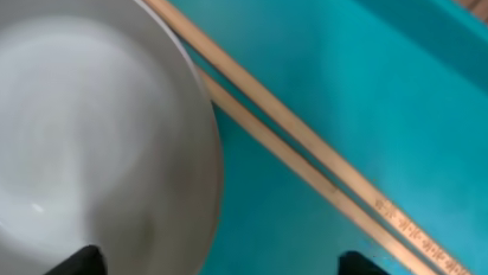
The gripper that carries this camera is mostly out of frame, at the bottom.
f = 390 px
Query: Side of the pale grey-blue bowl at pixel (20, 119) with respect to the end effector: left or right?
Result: left
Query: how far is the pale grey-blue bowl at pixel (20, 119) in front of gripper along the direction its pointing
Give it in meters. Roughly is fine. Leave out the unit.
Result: 0.07
